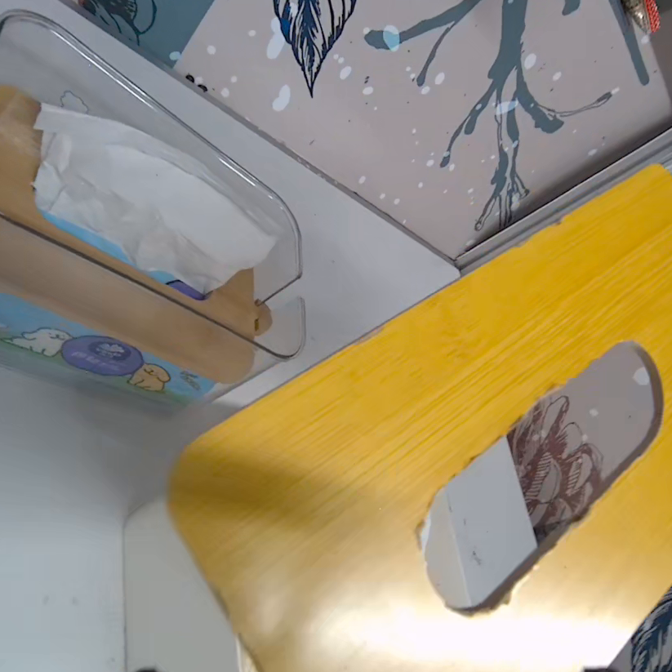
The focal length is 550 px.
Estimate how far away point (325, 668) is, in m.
0.132
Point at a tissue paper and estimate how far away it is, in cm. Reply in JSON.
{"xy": [131, 189], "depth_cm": 27.5}
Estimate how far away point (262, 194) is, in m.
0.354
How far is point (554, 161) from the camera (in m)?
0.840
